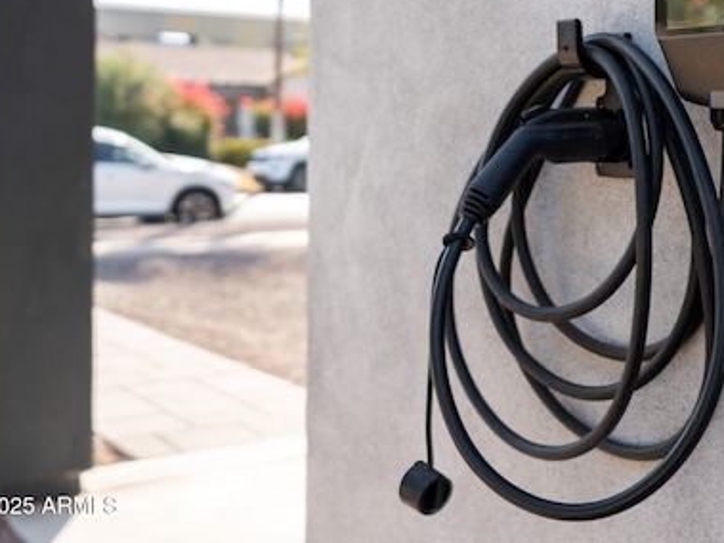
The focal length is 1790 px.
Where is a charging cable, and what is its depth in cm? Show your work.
Position in the image: (514, 174)
Edge pixels: (530, 511), (633, 44)
Size in the image = sqrt((633 - 530)**2 + (511 - 44)**2) = 478 px
Actual size ~ 56.1 cm
Depth = focal length * actual size / size in the image = 1790 * 56.1 / 478 = 210.1 cm
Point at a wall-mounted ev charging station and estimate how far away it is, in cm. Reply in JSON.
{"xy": [648, 125], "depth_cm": 208.3}
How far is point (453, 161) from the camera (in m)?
2.584
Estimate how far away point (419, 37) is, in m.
2.670
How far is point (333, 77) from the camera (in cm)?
290.5
